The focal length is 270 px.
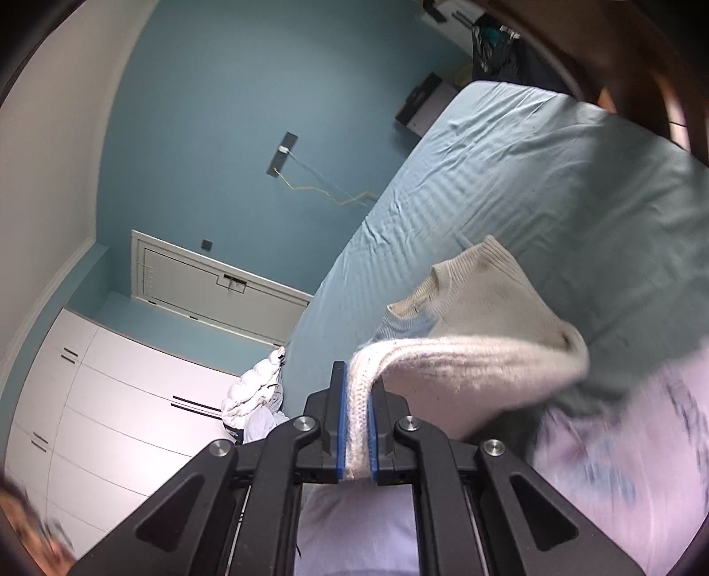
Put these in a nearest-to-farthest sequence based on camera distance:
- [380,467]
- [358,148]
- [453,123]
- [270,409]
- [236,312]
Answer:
[380,467] < [453,123] < [270,409] < [358,148] < [236,312]

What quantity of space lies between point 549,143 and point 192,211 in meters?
1.984

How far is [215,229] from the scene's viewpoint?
5.695 feet

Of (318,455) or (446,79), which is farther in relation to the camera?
(446,79)

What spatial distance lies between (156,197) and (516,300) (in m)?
2.109

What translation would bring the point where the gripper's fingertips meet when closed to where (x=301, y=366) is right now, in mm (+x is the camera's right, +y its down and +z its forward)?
(-209, 225, 915)

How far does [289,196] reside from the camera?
1685mm

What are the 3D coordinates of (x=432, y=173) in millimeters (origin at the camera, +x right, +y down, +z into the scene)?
(215, -345, 669)

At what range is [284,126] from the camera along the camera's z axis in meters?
1.365

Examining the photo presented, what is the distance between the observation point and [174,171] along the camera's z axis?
54.17 inches

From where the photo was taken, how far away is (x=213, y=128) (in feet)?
4.155

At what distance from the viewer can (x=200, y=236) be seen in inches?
68.57

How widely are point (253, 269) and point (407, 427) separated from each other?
2.134 metres

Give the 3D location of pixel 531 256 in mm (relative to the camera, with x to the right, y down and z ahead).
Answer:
(273, -66, 352)

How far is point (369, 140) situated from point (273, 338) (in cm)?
187.0

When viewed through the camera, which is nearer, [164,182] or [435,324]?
[435,324]

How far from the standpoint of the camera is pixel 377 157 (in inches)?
62.06

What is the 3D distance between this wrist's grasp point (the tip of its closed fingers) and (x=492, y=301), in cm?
33.6

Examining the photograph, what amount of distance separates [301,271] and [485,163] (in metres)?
1.761

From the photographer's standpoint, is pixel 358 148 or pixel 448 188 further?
pixel 358 148

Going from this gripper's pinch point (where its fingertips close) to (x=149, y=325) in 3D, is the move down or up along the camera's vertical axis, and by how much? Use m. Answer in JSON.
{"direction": "down", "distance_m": 0.177}

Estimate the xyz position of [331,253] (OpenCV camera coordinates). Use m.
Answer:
(-0.170, -0.351, 2.028)

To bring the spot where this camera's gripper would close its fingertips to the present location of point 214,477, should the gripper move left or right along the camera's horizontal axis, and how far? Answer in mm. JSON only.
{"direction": "left", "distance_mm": 35}

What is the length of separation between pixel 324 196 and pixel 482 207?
4.661 ft

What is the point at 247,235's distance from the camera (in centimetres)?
182.8

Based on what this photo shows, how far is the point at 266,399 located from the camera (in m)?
1.204

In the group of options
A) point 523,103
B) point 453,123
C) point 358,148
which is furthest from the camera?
point 358,148
